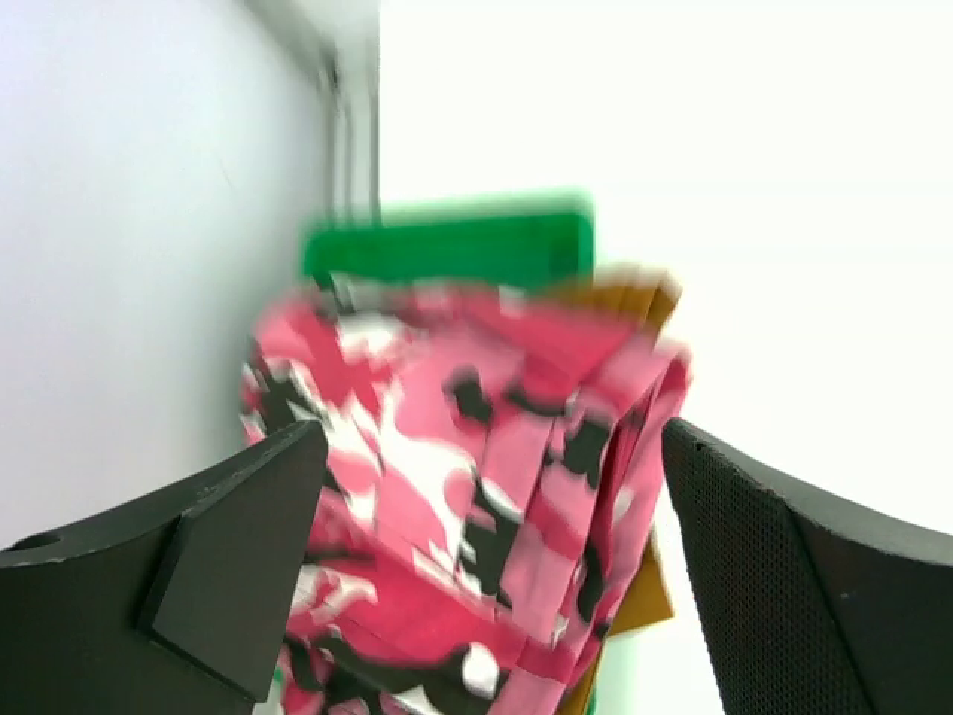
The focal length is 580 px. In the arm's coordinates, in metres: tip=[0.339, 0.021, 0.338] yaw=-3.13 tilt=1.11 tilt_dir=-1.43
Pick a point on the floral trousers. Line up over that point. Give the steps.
Floral trousers: pixel (463, 493)
Spot straight below the gripper: (569, 460)
Offset right in the image ≈ -0.066 m
Offset up in the image ≈ -0.016 m
Image right, in the arm's axes = (cos(yaw), sin(yaw)) = (cos(-3.13), sin(-3.13)) = (-1.000, -0.012)
Image up, in the arm's axes = (-sin(yaw), cos(yaw)) = (0.012, -1.000)
Move = offset right × image right + offset up × image up = -0.066 × (-1.000, -0.012) + (-0.016) × (0.012, -1.000) = (0.066, 0.017) m
Goal = tip + move = (0.339, 0.021) + (0.066, 0.017) = (0.405, 0.038) m
Distance to move = √(0.066² + 0.017²) = 0.068 m
Already lined up (within 0.02 m)? 0.068 ≥ 0.02, so no
